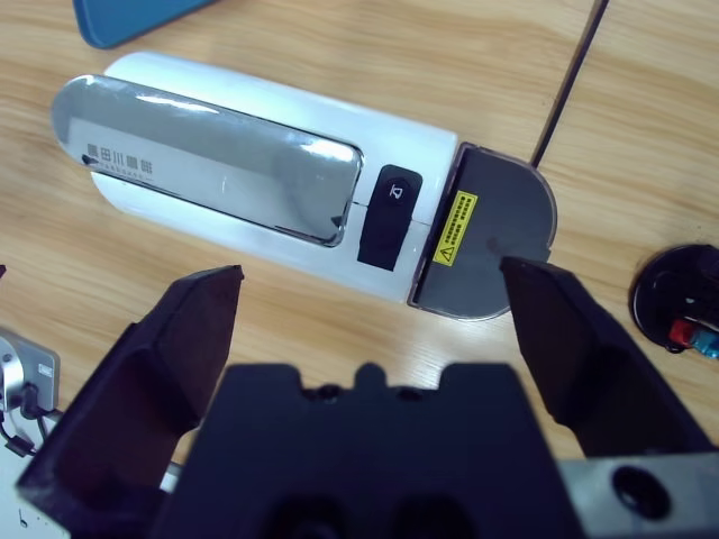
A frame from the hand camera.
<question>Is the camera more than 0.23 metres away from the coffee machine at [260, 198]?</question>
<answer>No</answer>
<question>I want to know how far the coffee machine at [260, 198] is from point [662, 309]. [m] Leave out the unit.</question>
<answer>0.403</answer>
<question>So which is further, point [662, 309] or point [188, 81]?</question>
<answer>point [662, 309]</answer>
